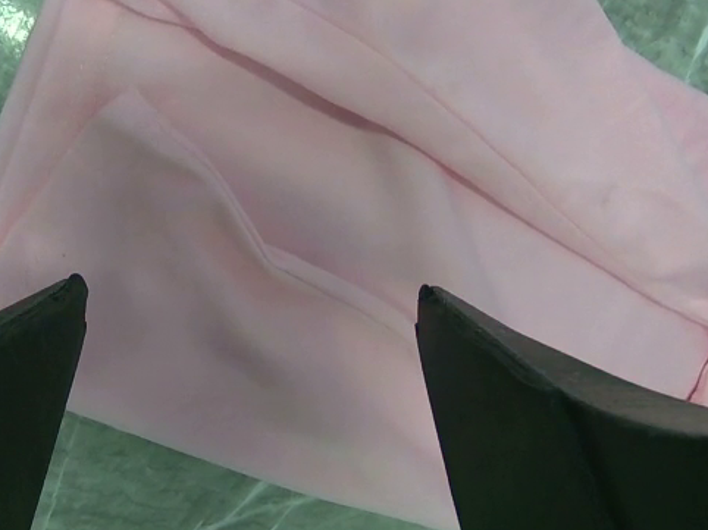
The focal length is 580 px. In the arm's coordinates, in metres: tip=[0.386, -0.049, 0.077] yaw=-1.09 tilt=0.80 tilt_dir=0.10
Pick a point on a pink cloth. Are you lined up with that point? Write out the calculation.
Pink cloth: pixel (309, 97)
Spot straight below the gripper: (196, 250)
Gap right in the picture: about 0.042 m
Gap up in the picture: about 0.055 m
Picture right, in the arm's axes = (cos(yaw), sin(yaw)) = (cos(-1.09), sin(-1.09)) = (0.462, -0.887)
Picture up, in the arm's axes = (-sin(yaw), cos(yaw)) = (0.887, 0.462)
Move = gap right * picture right + gap up * picture up = 0.042 * (0.462, -0.887) + 0.055 * (0.887, 0.462) = (0.068, -0.012) m
Goal = tip + move = (0.386, -0.049) + (0.068, -0.012) = (0.454, -0.061) m
Distance to move = sqrt(0.068^2 + (-0.012)^2) = 0.069 m
Lined up (within 0.02 m)? 0.069 >= 0.02, so no
